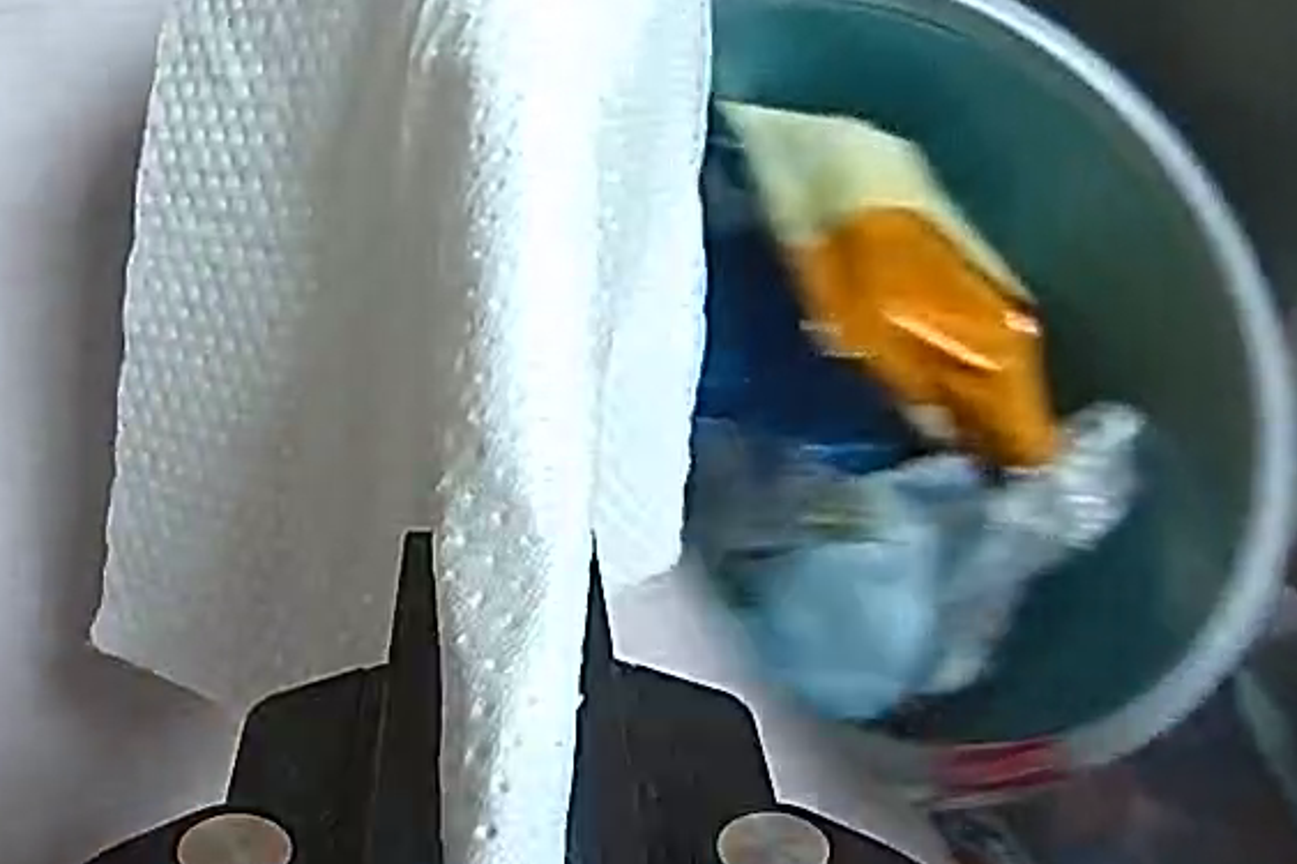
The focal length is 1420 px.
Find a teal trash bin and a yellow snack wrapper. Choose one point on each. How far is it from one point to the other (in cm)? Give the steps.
Teal trash bin: at (1053, 157), depth: about 40.8 cm
Yellow snack wrapper: at (899, 282), depth: about 38.0 cm
Gap across the image: about 6.9 cm
Depth gap = 40.8 - 38.0 = 2.8 cm
Total distance = sqrt(gap across the image^2 + depth gap^2) = sqrt(6.9^2 + 2.8^2) = 7.4 cm
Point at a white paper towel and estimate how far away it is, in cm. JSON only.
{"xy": [452, 12], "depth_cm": 13.1}
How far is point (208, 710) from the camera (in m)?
0.194
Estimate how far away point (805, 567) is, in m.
0.354
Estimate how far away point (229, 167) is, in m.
0.153
